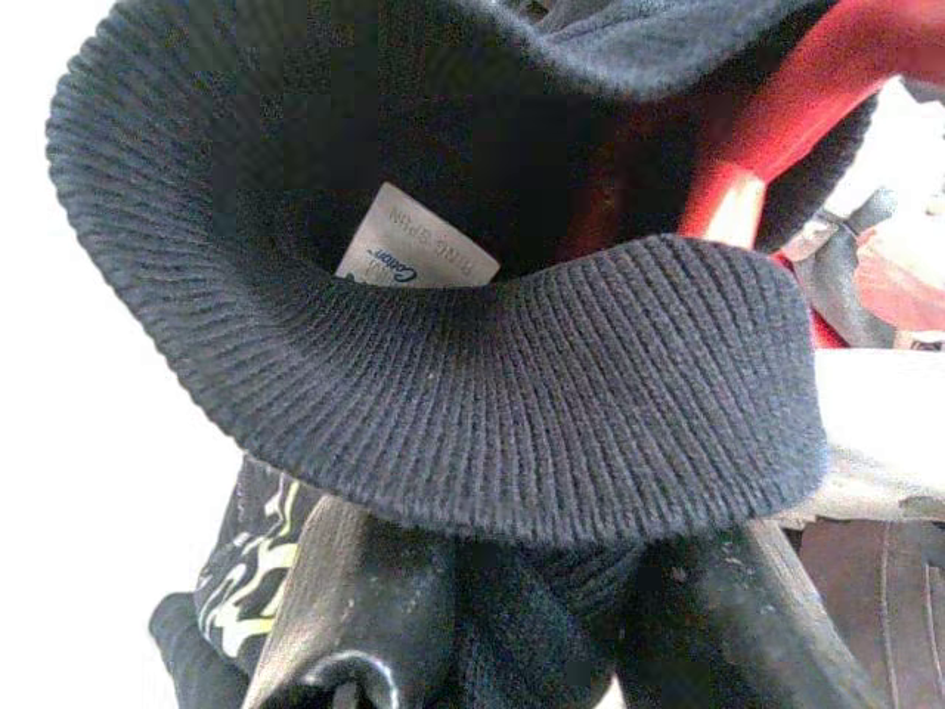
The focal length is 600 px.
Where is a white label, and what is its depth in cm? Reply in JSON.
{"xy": [402, 247], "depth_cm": 9.8}
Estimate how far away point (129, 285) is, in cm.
5.2
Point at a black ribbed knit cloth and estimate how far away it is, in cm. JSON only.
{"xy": [566, 414], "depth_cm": 5.7}
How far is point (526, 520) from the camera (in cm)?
5.2
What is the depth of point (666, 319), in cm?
5.6
